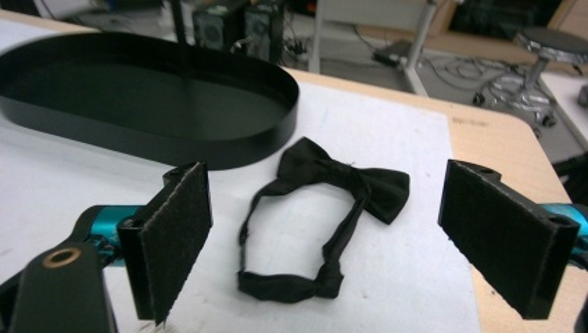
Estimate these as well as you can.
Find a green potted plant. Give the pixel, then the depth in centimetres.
I can't tell, because I don't see any green potted plant.
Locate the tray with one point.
<139, 104>
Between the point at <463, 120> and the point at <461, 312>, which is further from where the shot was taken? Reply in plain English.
The point at <463, 120> is further away.
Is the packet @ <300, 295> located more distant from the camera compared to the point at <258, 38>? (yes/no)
This photo doesn't show any packet.
